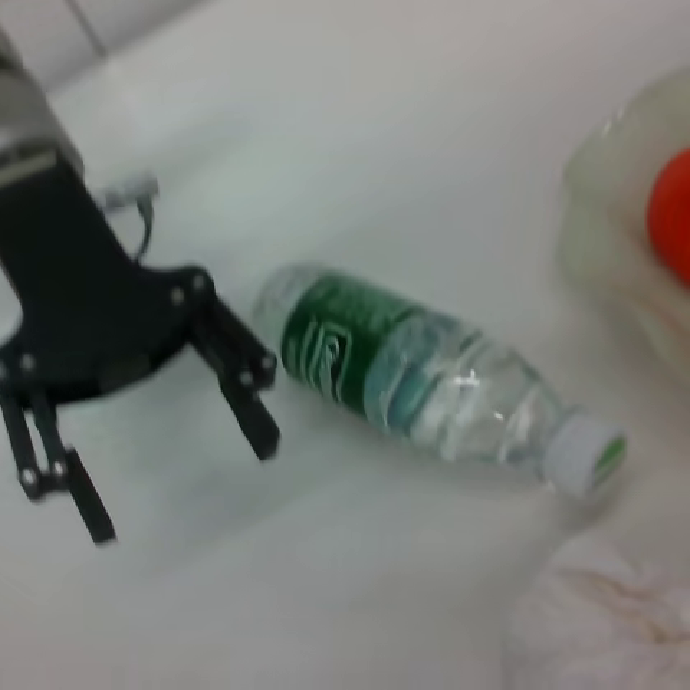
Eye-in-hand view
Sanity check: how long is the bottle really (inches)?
7.0
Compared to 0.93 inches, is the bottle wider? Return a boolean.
true
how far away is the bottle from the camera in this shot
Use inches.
14.3
